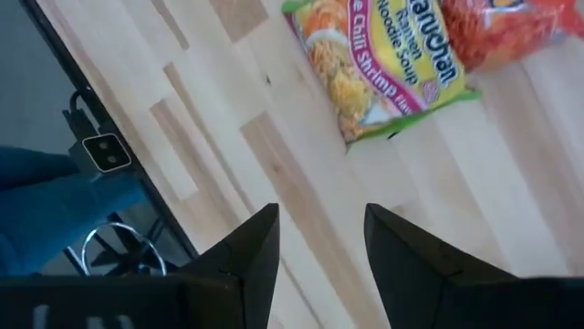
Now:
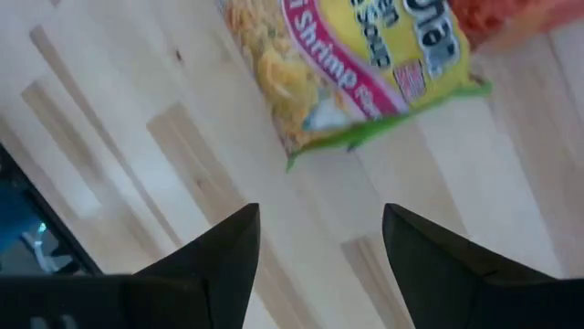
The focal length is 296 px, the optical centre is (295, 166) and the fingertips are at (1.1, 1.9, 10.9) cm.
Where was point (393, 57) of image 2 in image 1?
[419, 77]
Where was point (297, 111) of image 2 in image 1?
[356, 113]
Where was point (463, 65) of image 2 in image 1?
[461, 81]
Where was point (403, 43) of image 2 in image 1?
[425, 69]
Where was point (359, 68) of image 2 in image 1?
[398, 84]
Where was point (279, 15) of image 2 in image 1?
[347, 53]
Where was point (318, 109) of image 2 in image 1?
[371, 111]
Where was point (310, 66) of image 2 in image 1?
[366, 83]
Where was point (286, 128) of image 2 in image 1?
[348, 124]
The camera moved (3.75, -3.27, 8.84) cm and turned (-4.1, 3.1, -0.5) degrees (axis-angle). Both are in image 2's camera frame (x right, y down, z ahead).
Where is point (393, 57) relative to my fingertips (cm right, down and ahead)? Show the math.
In image 1: (419, 77)
Lens distortion: small, but there's too little parallax to triangulate reliably
Depth ≈ 12.8 cm
Right of the camera = (x - centre x) * depth / focal length = (393 - 295) * 12.8 / 296 = 4.2 cm
Down from the camera = (y - centre y) * depth / focal length = (57 - 166) * 12.8 / 296 = -4.7 cm
Offset = (right, down, depth) - fingertips = (4.2, -4.7, 12.8) - (1.1, 1.9, 10.9) = (3.1, -6.6, 1.9) cm
Between the fingers? no
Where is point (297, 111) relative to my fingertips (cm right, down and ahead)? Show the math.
In image 1: (356, 113)
Lens distortion: small
With the camera's turn undone = (356, 113) rotated by (4.1, -3.1, 0.5) degrees = (341, 92)
Parallax in x = 341 - 297 = 44 px
Pixels from centre = 341 - 295 = 46 px
Depth = (focal length * move right - pixels from centre * move ahead) / parallax = (296 * 3.75 - 46 * 8.84) / 44 = (1110 - 406.64) / 44 = 703.36 / 44 = 16.0 cm
Right of the camera = (x - centre x) * depth / focal length = (297 - 295) * 16.0 / 296 = 0.1 cm
Down from the camera = (y - centre y) * depth / focal length = (111 - 166) * 16.0 / 296 = -3.0 cm
Offset = (right, down, depth) - fingertips = (0.1, -3.0, 16.0) - (1.1, 1.9, 10.9) = (-1.0, -4.9, 5.1) cm
Between the fingers? no
